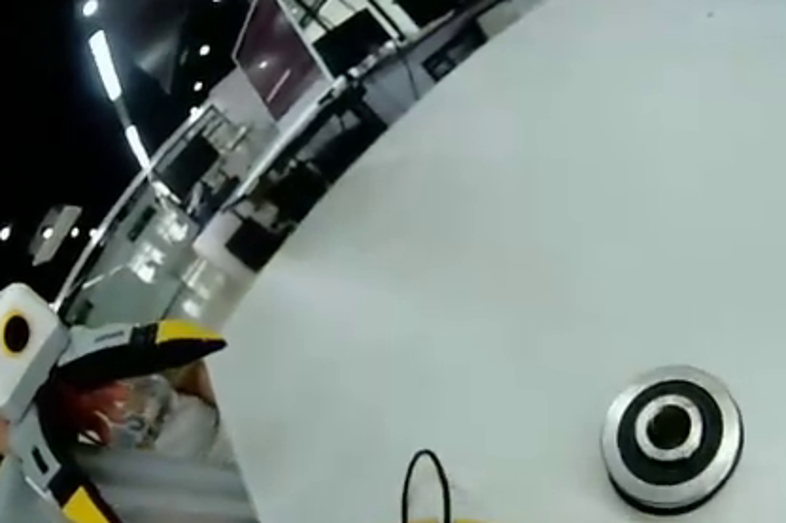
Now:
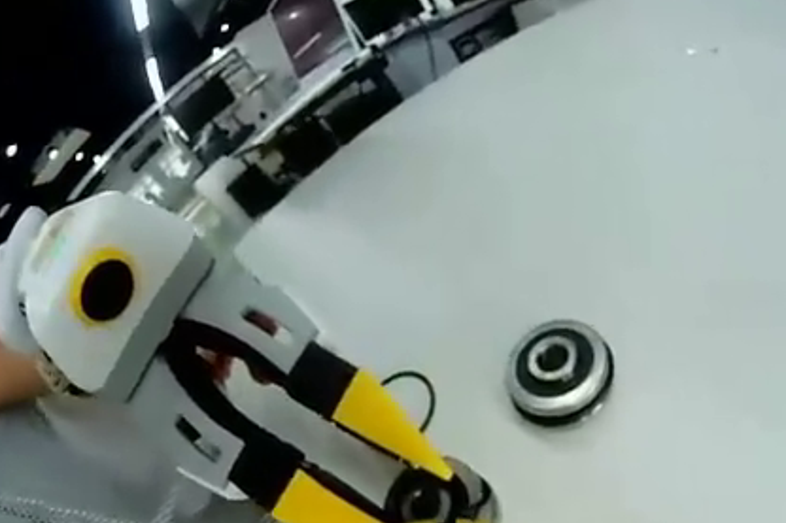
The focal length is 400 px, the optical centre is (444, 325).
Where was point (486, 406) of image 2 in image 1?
[581, 498]
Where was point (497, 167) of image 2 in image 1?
[514, 177]
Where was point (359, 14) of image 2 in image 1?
[329, 51]
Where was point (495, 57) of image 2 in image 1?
[474, 66]
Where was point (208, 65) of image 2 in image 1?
[188, 125]
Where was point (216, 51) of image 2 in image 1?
[194, 111]
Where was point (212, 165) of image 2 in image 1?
[208, 224]
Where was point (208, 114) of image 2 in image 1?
[196, 174]
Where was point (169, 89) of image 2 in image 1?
[153, 155]
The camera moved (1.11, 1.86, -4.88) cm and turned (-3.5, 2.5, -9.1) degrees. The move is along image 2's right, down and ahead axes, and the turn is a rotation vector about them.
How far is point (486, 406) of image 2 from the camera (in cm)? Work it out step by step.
In image 1: (581, 498)
Lens distortion: too large to triangulate
Depth ≈ 17.3 cm
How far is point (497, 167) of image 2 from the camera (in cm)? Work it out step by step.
In image 1: (514, 177)
Lens distortion: too large to triangulate
Depth ≈ 30.5 cm
